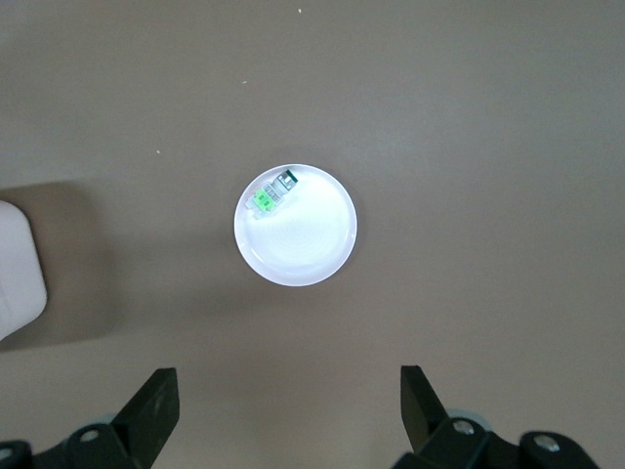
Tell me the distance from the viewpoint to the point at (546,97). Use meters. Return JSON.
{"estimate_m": 0.552}
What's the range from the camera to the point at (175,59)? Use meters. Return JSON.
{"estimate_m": 0.552}
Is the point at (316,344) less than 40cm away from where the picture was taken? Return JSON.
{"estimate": false}
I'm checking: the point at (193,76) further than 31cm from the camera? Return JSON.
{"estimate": true}
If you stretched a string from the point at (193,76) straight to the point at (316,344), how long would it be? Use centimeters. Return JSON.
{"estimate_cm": 45.3}
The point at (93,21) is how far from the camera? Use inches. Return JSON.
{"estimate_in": 21.5}
